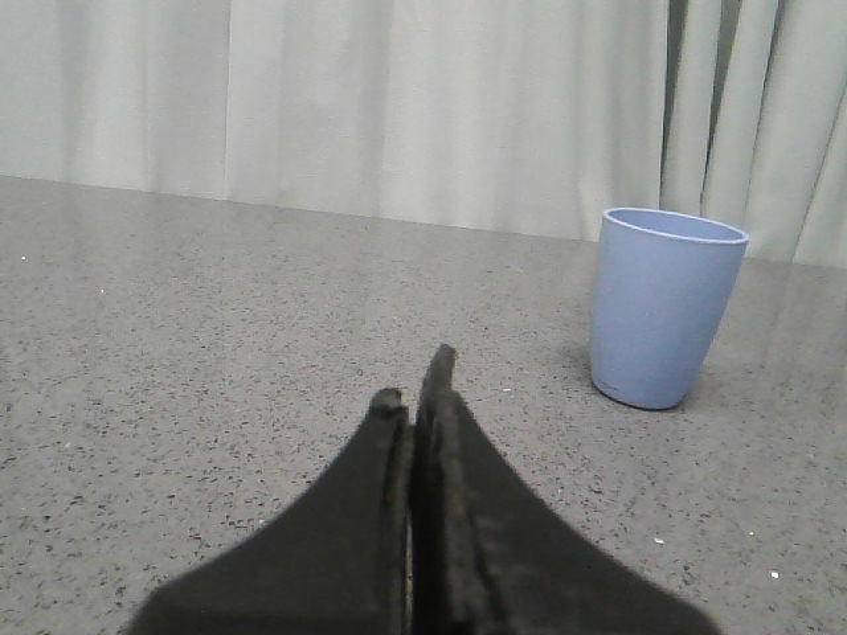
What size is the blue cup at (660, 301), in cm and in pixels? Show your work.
True size ~ 12.0 cm
Edge pixels: (640, 407), (678, 214)
Apparent size = sqrt((678 - 640)**2 + (407 - 214)**2) = 197 px
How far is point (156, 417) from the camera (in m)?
0.31
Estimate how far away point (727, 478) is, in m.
0.32
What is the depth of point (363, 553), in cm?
6.4
